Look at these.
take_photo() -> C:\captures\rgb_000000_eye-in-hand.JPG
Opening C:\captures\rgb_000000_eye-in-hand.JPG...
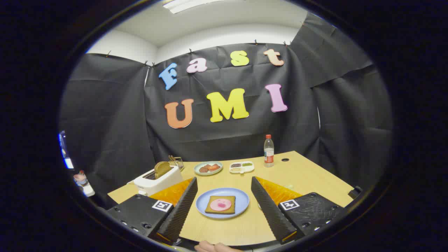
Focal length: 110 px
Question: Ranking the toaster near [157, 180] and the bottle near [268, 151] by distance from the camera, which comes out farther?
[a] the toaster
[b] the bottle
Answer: [b]

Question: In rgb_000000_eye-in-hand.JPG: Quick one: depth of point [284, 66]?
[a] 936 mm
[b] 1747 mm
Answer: [a]

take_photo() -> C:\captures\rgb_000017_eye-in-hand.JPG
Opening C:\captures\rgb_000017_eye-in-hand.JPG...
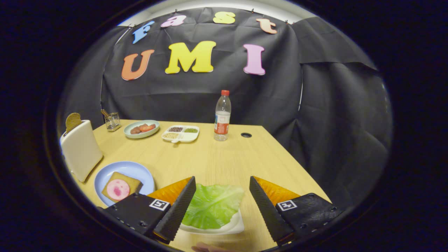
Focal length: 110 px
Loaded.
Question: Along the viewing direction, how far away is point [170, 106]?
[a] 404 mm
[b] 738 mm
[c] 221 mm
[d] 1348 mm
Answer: [b]

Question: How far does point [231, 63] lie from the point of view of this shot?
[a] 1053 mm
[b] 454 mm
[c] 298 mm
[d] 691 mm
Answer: [d]

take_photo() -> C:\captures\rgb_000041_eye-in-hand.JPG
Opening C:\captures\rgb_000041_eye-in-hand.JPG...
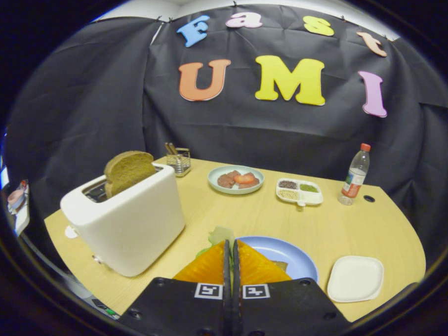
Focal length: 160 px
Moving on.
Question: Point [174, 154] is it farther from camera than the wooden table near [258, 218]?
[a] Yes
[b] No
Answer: [a]

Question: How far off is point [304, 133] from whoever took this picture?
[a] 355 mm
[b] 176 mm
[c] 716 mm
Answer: [c]

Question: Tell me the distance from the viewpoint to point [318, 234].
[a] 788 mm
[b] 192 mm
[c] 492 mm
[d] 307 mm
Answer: [d]

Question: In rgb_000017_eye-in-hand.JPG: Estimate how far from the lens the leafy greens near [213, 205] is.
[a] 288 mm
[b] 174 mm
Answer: [b]

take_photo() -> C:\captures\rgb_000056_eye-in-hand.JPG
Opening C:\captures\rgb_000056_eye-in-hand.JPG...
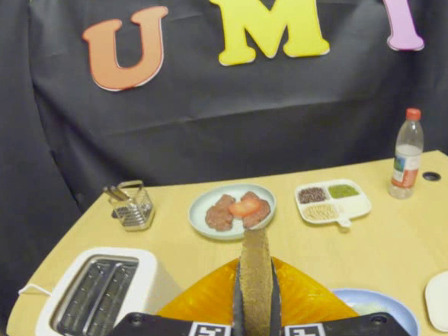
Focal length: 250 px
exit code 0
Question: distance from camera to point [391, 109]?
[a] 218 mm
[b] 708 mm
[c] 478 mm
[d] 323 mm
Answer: [b]

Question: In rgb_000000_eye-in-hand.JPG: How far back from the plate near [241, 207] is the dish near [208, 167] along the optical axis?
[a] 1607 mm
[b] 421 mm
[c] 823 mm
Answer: [b]

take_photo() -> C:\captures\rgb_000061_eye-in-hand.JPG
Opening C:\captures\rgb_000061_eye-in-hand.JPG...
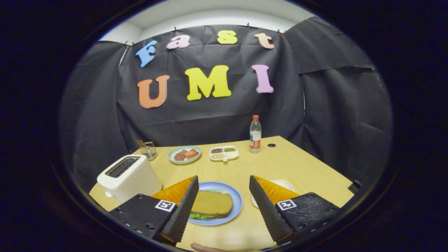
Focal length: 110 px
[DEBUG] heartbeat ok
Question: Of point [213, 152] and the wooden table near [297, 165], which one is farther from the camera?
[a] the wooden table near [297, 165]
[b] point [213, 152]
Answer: [b]

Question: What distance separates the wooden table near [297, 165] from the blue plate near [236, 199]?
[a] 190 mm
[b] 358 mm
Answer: [b]

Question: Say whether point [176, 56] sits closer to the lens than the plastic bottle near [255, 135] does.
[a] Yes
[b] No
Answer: [b]

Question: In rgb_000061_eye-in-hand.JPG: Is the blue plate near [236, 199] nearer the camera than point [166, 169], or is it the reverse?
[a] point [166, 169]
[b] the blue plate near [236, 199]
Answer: [b]

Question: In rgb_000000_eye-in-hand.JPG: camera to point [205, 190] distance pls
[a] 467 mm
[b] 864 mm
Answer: [a]

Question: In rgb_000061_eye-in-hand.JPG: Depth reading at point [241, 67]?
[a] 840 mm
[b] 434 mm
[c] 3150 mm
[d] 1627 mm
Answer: [a]

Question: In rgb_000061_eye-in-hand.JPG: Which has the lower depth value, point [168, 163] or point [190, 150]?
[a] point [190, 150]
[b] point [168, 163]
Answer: [b]

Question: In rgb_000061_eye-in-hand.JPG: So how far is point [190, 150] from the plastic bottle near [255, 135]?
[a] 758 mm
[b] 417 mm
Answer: [b]

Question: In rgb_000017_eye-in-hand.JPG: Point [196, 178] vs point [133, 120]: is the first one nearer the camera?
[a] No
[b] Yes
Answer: [b]

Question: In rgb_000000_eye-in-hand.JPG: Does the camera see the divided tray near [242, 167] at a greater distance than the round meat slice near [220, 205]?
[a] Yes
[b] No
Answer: [a]

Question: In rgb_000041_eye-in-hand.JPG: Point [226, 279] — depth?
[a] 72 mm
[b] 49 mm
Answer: [a]

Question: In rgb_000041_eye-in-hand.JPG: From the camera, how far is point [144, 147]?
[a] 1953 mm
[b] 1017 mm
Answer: [b]

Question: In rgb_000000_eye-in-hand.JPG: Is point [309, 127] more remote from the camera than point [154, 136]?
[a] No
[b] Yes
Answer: [a]

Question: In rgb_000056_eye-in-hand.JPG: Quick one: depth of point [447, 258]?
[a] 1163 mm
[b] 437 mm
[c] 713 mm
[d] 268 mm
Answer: [d]

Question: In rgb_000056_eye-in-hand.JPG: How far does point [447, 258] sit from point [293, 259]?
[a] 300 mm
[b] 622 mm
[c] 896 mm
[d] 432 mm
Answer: [a]

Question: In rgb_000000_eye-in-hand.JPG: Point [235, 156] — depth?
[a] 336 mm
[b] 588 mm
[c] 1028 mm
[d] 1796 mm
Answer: [c]

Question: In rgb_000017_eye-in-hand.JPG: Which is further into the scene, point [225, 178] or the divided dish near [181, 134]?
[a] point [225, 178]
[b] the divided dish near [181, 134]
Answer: [b]

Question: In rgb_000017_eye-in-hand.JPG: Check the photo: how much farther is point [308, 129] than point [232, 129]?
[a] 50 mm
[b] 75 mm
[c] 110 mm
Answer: [c]

